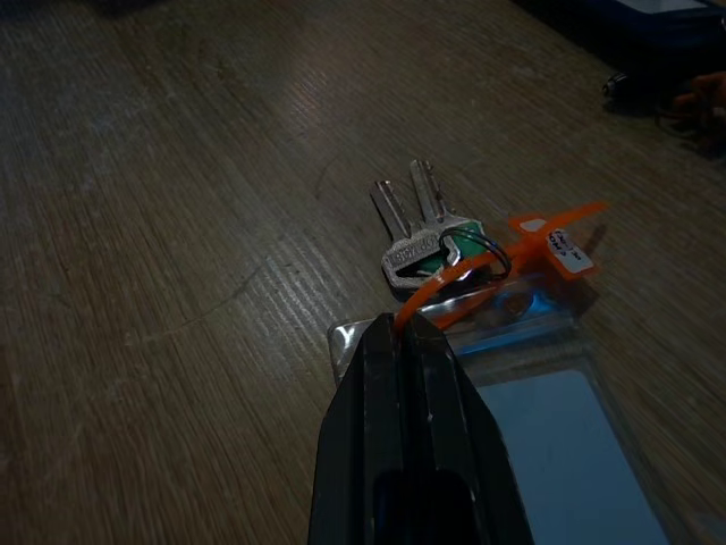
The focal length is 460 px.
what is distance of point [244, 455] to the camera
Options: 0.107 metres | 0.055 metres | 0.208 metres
0.107 metres
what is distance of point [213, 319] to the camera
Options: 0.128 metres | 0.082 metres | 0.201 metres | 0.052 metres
0.128 metres
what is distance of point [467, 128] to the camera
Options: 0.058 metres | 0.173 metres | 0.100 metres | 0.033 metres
0.173 metres
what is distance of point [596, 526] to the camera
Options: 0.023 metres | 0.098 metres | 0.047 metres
0.098 metres
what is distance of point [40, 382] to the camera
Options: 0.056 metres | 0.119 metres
0.119 metres
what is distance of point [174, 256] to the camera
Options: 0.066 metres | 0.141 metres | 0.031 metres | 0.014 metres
0.141 metres
